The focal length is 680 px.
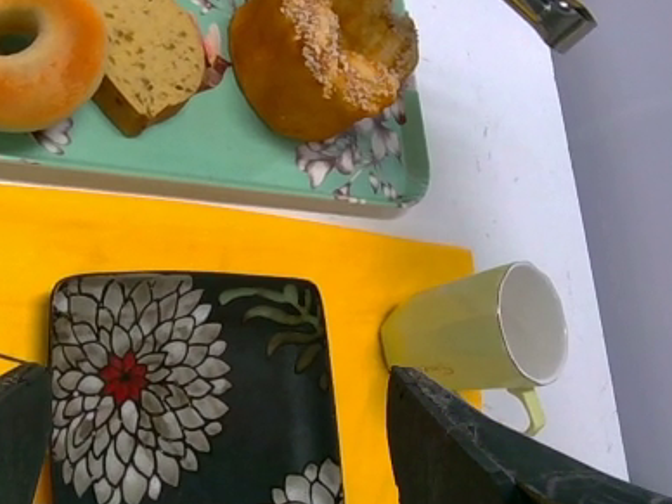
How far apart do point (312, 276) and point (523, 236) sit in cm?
30.4

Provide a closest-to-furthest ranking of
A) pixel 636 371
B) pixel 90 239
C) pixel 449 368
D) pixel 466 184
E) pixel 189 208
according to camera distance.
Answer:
pixel 90 239 → pixel 189 208 → pixel 449 368 → pixel 466 184 → pixel 636 371

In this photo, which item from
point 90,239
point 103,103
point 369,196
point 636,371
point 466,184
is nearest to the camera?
point 90,239

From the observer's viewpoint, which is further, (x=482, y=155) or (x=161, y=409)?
(x=482, y=155)

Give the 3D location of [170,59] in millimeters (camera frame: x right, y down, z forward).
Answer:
(-102, -118, 416)

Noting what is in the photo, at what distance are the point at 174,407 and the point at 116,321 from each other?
2.42 inches

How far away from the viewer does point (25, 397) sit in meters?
0.122

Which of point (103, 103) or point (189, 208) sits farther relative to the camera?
point (189, 208)

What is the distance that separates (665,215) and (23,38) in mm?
697

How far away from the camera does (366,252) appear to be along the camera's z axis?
20.69 inches

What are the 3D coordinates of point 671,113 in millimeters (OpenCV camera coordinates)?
(361, -149, 808)

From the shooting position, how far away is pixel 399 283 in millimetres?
543

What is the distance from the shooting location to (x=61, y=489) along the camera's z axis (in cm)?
31.5

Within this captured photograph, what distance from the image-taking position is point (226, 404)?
40.4 centimetres

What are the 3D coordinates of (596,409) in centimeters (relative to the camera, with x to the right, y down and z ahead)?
(26.9, 16.5, 73.6)

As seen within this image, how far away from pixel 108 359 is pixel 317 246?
0.613ft

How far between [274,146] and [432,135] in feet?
0.642

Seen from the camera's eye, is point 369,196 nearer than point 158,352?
No

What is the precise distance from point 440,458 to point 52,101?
0.972 ft

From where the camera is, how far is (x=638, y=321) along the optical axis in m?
0.809

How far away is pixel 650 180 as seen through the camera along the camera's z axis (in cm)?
81.6

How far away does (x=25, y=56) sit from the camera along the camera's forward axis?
327 mm

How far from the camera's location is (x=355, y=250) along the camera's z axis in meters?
0.518
